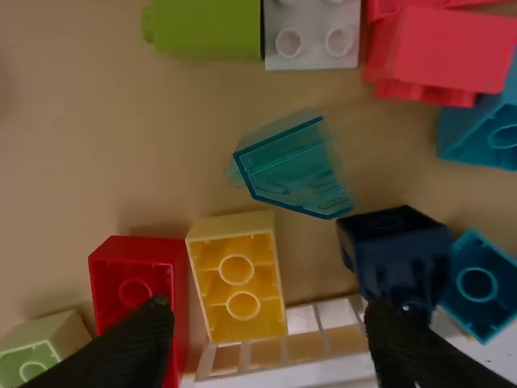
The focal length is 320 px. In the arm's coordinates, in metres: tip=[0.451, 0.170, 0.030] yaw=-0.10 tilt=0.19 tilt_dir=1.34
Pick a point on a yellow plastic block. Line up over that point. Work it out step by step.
Yellow plastic block: at (232, 248)
Where the gripper would land: (265, 268)
Offset right in the picture ≈ -0.013 m
Offset up in the picture ≈ 0.007 m
Picture right, in the arm's axes = (cos(yaw), sin(yaw)) = (cos(-0.10), sin(-0.10)) = (0.995, -0.100)
Picture up, in the arm's axes = (-sin(yaw), cos(yaw)) = (0.100, 0.995)
Move = offset right × picture right + offset up × picture up = -0.013 × (0.995, -0.100) + 0.007 × (0.100, 0.995) = (-0.012, 0.008) m
Goal = tip + move = (0.451, 0.170) + (-0.012, 0.008) = (0.439, 0.178) m
Length of the move = √((-0.012)² + 0.008²) = 0.014 m
Lined up to begin with (within 0.02 m)? 0.014 < 0.02, so yes
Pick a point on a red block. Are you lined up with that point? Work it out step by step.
Red block: at (132, 268)
Where the gripper would land: (265, 268)
Offset right in the picture ≈ -0.053 m
Offset up in the picture ≈ -0.001 m
Picture right, in the arm's axes = (cos(yaw), sin(yaw)) = (cos(-0.10), sin(-0.10)) = (0.995, -0.100)
Picture up, in the arm's axes = (-sin(yaw), cos(yaw)) = (0.100, 0.995)
Move = offset right × picture right + offset up × picture up = -0.053 × (0.995, -0.100) + (-0.001) × (0.100, 0.995) = (-0.053, 0.004) m
Goal = tip + move = (0.451, 0.170) + (-0.053, 0.004) = (0.398, 0.174) m
Length of the move = √((-0.053)² + 0.004²) = 0.053 m
Lined up (within 0.02 m)? 0.053 ≥ 0.02, so no
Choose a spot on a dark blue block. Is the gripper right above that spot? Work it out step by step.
Dark blue block: at (396, 248)
Where the gripper would land: (265, 268)
Offset right in the picture ≈ 0.045 m
Offset up in the picture ≈ 0.012 m
Picture right, in the arm's axes = (cos(yaw), sin(yaw)) = (cos(-0.10), sin(-0.10)) = (0.995, -0.100)
Picture up, in the arm's axes = (-sin(yaw), cos(yaw)) = (0.100, 0.995)
Move = offset right × picture right + offset up × picture up = 0.045 × (0.995, -0.100) + 0.012 × (0.100, 0.995) = (0.046, 0.007) m
Goal = tip + move = (0.451, 0.170) + (0.046, 0.007) = (0.497, 0.177) m
Length of the move = √(0.046² + 0.007²) = 0.047 m
Lined up (within 0.02 m)? 0.047 ≥ 0.02, so no
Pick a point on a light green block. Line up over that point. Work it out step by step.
Light green block: at (189, 28)
Where the gripper would land: (265, 268)
Offset right in the picture ≈ -0.021 m
Offset up in the picture ≈ 0.080 m
Picture right, in the arm's axes = (cos(yaw), sin(yaw)) = (cos(-0.10), sin(-0.10)) = (0.995, -0.100)
Picture up, in the arm's axes = (-sin(yaw), cos(yaw)) = (0.100, 0.995)
Move = offset right × picture right + offset up × picture up = -0.021 × (0.995, -0.100) + 0.080 × (0.100, 0.995) = (-0.013, 0.082) m
Goal = tip + move = (0.451, 0.170) + (-0.013, 0.082) = (0.438, 0.252) m
Length of the move = √((-0.013)² + 0.082²) = 0.083 m
Lined up to begin with (within 0.02 m)? 0.083 ≥ 0.02, so no
